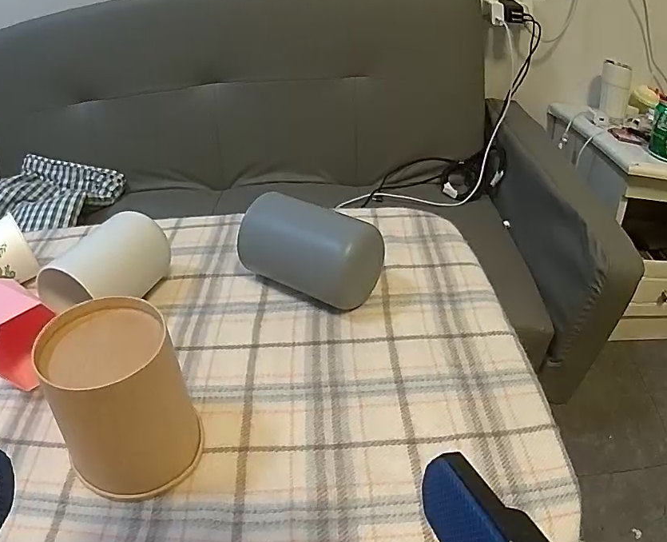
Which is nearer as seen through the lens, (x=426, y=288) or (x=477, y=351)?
(x=477, y=351)

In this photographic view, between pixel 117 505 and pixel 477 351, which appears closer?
pixel 117 505

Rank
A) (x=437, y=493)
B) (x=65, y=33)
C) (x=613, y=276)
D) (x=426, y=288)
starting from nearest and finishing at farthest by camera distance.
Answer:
(x=437, y=493) < (x=426, y=288) < (x=613, y=276) < (x=65, y=33)

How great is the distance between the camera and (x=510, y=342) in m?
0.356

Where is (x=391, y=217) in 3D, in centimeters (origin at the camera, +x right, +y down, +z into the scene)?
(6.2, -5.6, 50.9)

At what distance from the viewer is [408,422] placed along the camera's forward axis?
0.294 metres

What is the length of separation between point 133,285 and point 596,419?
933 millimetres

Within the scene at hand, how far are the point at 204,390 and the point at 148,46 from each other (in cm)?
87.2

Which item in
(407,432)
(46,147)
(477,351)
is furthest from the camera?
(46,147)

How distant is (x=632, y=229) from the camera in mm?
1056

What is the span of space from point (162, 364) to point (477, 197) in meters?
0.892

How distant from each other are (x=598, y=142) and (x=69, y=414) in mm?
1045

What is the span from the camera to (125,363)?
218 mm

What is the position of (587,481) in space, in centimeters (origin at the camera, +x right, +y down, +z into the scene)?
(49.6, 36.6, 77.1)

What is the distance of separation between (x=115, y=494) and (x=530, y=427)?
255 mm

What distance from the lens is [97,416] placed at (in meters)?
0.202

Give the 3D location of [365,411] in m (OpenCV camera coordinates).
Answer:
(0.022, 0.087, 0.300)

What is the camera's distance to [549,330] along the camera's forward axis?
27.51 inches

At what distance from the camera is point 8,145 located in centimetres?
97.7

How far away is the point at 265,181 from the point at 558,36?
0.813m

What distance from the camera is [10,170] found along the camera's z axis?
3.285 feet

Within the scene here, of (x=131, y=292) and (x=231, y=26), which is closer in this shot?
(x=131, y=292)

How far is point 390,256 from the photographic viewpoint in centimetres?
44.8
